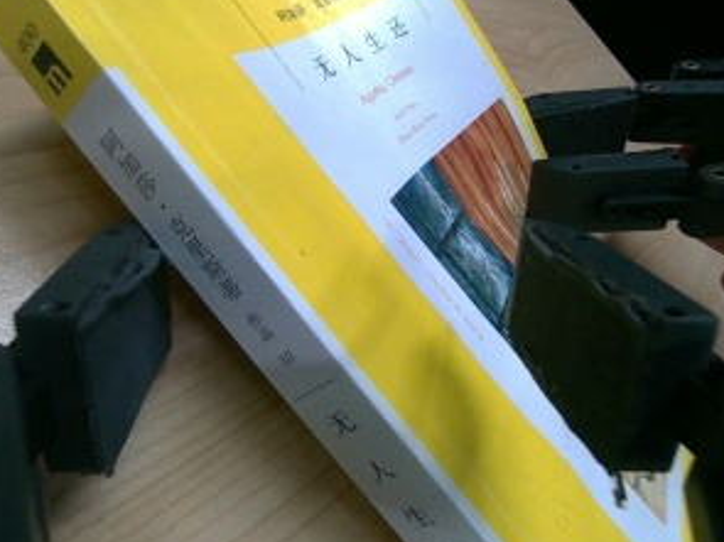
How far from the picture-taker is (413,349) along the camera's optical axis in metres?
0.12

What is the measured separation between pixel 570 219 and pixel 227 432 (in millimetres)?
124

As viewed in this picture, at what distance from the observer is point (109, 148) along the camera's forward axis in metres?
0.08

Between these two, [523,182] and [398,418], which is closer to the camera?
[398,418]

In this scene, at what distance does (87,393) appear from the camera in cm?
6.3

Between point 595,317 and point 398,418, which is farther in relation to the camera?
point 398,418

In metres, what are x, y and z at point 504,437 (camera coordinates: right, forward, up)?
(0.032, 0.124, -0.038)

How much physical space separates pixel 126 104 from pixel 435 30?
0.12 metres

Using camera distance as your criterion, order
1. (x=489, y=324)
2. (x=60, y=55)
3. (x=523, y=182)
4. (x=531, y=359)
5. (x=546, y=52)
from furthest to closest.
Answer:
(x=546, y=52)
(x=523, y=182)
(x=489, y=324)
(x=531, y=359)
(x=60, y=55)

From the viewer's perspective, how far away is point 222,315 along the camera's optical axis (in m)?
0.09

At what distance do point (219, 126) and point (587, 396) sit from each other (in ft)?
0.25

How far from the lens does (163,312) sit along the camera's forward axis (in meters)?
0.09

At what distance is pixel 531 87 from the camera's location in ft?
1.00

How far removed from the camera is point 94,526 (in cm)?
8.0

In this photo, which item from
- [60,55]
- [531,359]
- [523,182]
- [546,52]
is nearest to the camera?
[60,55]

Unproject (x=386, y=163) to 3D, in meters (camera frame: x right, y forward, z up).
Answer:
(0.006, 0.138, 0.028)

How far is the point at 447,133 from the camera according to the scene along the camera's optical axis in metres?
0.16

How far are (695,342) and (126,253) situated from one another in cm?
7.8

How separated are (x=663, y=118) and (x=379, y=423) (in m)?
0.17

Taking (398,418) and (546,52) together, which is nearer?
(398,418)

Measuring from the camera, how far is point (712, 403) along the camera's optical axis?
7.2cm

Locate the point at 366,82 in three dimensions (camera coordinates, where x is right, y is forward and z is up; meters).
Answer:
(0.001, 0.144, 0.051)
